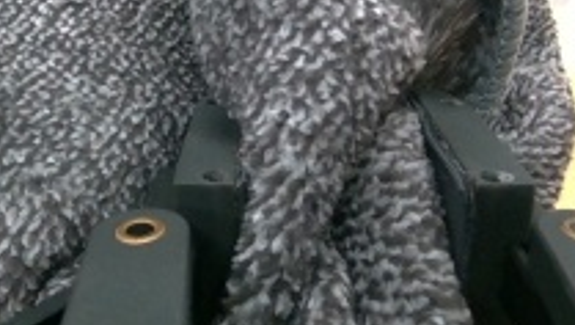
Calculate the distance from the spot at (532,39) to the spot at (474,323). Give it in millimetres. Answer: 67 millimeters
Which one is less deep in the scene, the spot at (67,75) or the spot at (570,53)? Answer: the spot at (67,75)
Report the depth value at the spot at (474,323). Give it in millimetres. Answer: 78 millimeters
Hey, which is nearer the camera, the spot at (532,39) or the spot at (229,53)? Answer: the spot at (229,53)
